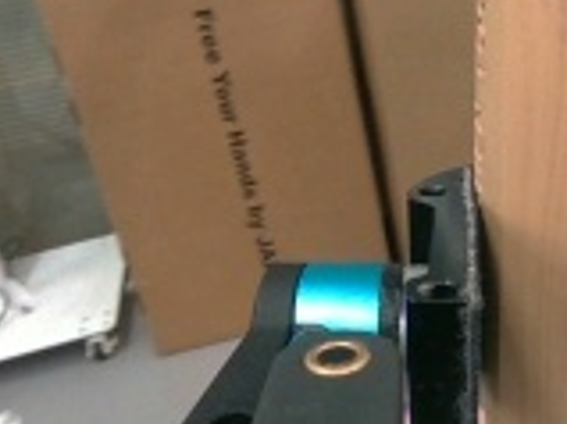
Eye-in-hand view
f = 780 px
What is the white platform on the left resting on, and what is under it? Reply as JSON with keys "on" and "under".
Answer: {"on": "casters", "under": "grey floor"}
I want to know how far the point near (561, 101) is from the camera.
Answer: I'd say 8 centimetres.
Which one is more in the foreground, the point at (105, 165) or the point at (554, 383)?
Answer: That's the point at (554, 383).
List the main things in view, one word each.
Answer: cardboard, gripper, platform, caster, floor
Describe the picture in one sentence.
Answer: A black gripper part with a shiny blue cylinder is up against a wood-coloured surface, with a large printed cardboard box and a white wheeled platform behind it on a grey floor.
